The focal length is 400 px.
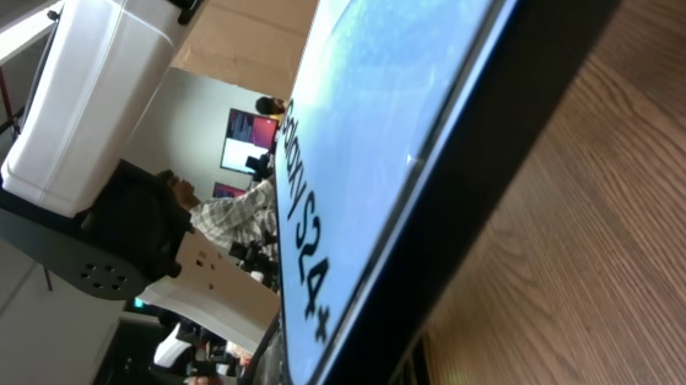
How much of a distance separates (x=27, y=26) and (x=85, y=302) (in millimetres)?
2491

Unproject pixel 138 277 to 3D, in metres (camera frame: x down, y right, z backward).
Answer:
(0.065, -0.156, -0.294)

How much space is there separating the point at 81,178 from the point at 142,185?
6.8cm

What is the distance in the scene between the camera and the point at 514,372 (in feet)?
1.154

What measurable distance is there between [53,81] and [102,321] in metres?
4.200

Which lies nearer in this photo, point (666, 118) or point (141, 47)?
point (141, 47)

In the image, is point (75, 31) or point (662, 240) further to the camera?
point (662, 240)

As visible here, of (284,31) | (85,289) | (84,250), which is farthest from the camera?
(284,31)

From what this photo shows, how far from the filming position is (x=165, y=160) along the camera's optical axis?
3.631 metres

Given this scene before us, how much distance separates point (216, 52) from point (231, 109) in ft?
8.423

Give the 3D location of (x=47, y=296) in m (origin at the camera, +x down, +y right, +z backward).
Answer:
(0.947, -2.697, -3.479)

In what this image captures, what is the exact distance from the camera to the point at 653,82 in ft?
0.966

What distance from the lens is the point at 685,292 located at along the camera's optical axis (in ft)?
0.799

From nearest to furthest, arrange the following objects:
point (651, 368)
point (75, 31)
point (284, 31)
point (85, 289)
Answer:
1. point (75, 31)
2. point (651, 368)
3. point (85, 289)
4. point (284, 31)

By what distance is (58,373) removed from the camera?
3.271 metres

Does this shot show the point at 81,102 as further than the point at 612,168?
No

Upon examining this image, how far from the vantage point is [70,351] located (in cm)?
338.7

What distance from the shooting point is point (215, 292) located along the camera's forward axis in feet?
1.136

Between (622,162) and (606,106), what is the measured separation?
5.4cm

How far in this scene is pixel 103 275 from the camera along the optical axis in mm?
291

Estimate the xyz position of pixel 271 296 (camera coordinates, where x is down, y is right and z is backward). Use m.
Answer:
(0.105, -0.073, -0.403)

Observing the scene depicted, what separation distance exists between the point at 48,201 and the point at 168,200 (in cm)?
9.3

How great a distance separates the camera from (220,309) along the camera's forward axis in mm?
353
